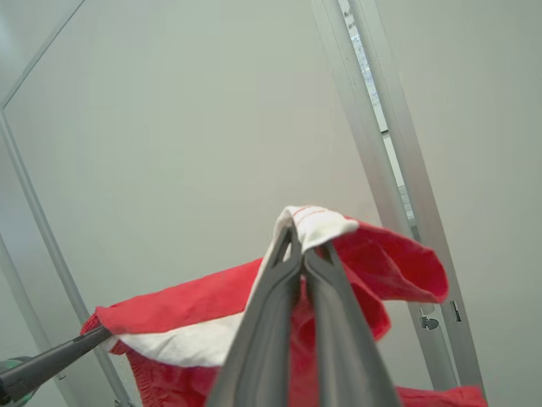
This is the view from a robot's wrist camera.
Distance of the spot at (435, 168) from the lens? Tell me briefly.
Depth: 36.7 cm.
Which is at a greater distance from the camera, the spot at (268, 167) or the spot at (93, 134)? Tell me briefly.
Looks like the spot at (93, 134).
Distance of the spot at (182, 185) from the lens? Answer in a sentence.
Its depth is about 59.7 cm.
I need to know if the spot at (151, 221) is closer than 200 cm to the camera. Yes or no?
yes
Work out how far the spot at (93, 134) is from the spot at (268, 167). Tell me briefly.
48.2 cm
